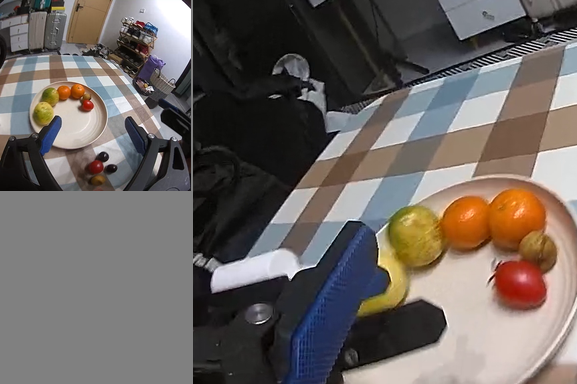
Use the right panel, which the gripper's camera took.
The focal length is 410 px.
**Camera distance of the cream plate @ (564, 323)?**
8.8 in

**From the camera, how far is the small brown fruit @ (537, 247)?**
10.0 in

**Can you see whether the spot at pixel (283, 65) or the spot at pixel (248, 40) is farther from the camera?**
the spot at pixel (248, 40)

**I wonder if the spot at pixel (529, 143) is further away from the camera than the red tomato @ (519, 283). Answer yes or no.**
yes

**Of the spot at pixel (491, 358) and the spot at pixel (440, 161), which sits deeper in the scene?**
the spot at pixel (440, 161)

**Could you check which is nearer to the camera, the spot at pixel (350, 185) or the spot at pixel (230, 15)?**
the spot at pixel (350, 185)

